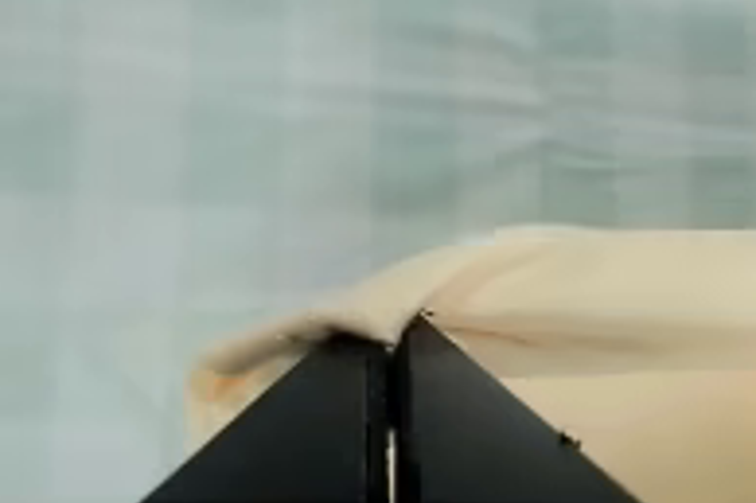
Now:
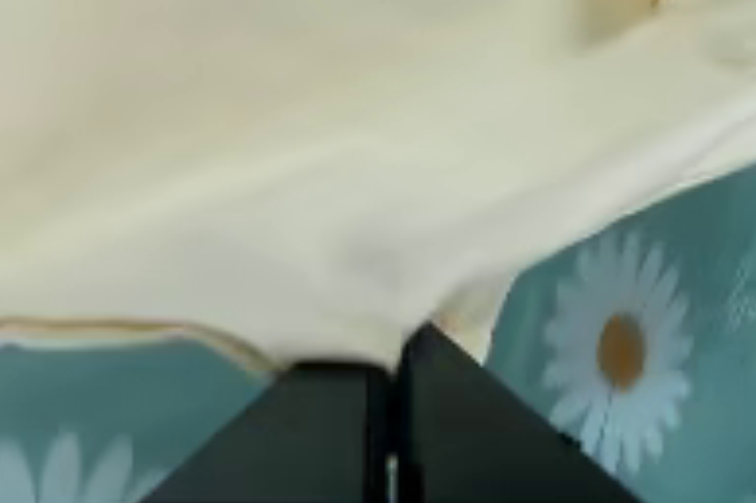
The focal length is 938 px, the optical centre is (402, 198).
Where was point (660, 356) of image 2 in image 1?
out of view
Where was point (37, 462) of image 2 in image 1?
out of view
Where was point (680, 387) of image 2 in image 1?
out of view
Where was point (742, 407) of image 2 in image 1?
out of view
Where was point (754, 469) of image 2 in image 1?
out of view
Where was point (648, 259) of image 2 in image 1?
out of view
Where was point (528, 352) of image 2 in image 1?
out of view
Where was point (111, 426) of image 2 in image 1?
out of view
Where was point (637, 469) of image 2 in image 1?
out of view
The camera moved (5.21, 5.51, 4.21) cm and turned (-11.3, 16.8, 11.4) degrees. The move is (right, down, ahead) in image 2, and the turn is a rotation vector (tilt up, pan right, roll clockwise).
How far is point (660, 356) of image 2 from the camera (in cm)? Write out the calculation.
In image 1: out of view, so can't triangulate
Estimated depth ≈ 53.8 cm
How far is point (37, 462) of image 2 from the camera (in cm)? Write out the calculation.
In image 1: out of view, so can't triangulate
Estimated depth ≈ 34.7 cm
